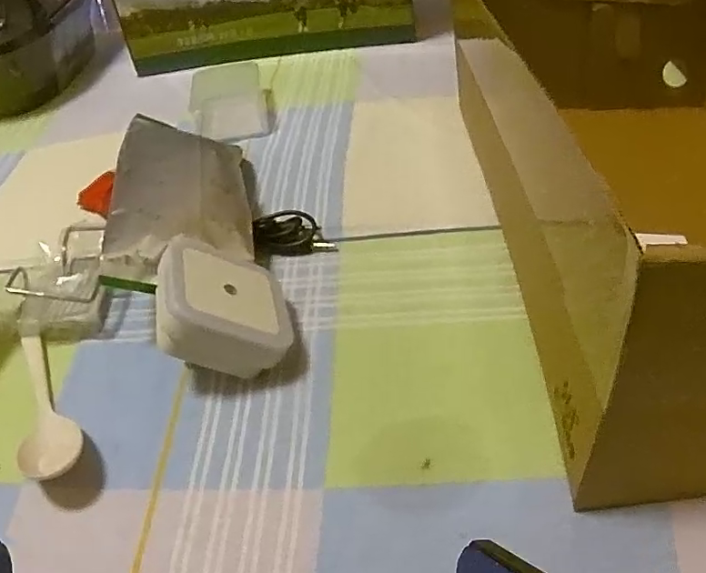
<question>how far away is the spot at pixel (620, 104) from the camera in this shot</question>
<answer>approximately 19.2 inches</answer>
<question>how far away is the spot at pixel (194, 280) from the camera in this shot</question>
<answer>approximately 12.4 inches</answer>
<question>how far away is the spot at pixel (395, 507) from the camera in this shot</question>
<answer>approximately 10.5 inches</answer>
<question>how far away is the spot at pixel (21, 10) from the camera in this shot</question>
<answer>approximately 21.5 inches</answer>
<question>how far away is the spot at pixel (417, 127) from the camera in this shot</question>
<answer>approximately 19.5 inches</answer>
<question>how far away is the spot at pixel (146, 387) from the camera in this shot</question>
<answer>approximately 13.0 inches</answer>
